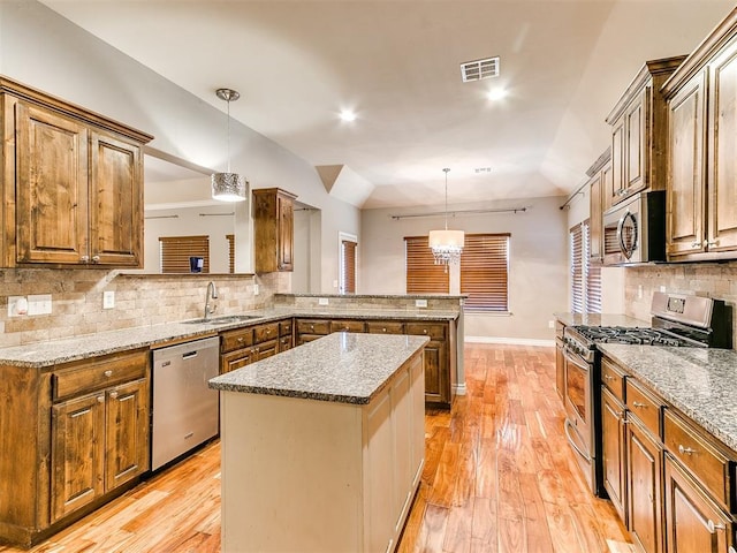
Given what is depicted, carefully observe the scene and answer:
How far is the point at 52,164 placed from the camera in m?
2.19

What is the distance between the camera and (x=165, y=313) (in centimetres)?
338

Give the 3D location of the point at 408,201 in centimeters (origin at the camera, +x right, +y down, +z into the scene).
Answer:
(80, -151, 778)

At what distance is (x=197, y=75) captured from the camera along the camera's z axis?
10.7 ft

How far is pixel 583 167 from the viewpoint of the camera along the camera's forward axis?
512 cm

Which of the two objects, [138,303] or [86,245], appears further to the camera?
[138,303]

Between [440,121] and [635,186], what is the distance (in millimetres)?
2351

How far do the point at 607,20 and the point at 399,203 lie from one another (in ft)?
17.9

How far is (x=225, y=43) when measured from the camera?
2.81m

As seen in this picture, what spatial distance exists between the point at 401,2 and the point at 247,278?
3159mm

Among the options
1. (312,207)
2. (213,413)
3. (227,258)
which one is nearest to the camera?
(213,413)

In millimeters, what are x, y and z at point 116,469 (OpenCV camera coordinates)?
(-1486, 1139, 2289)

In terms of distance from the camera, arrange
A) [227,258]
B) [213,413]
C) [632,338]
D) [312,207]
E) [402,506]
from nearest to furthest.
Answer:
1. [402,506]
2. [632,338]
3. [213,413]
4. [227,258]
5. [312,207]

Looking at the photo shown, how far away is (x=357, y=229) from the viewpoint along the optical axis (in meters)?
8.02

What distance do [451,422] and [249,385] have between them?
99.4 inches

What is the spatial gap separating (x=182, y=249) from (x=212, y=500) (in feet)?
9.13

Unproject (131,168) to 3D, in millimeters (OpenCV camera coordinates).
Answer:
(-1637, -745, 2682)

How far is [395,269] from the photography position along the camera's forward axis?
8109mm

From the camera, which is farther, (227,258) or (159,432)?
(227,258)

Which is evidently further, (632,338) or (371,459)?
(632,338)

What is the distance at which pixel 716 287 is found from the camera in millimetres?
2264

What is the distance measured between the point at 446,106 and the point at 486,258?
13.7 feet

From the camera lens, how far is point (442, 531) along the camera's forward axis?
2.04 meters
